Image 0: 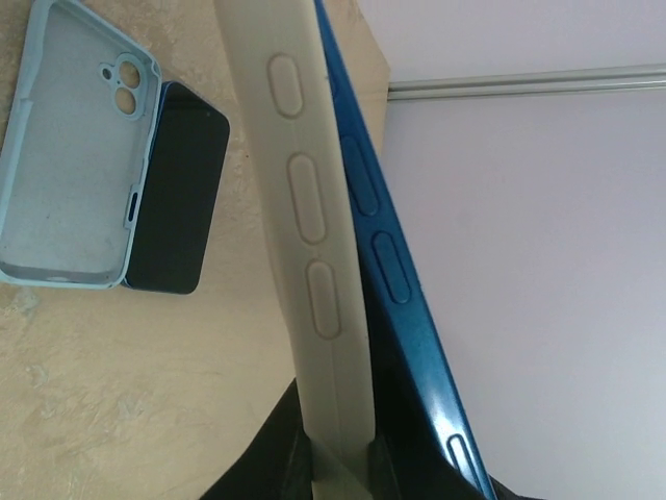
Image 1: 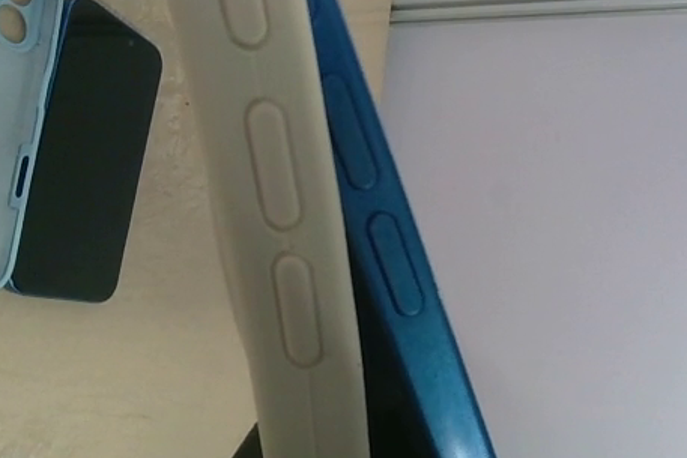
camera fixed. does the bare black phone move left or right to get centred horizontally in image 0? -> right
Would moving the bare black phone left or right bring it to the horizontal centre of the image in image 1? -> right
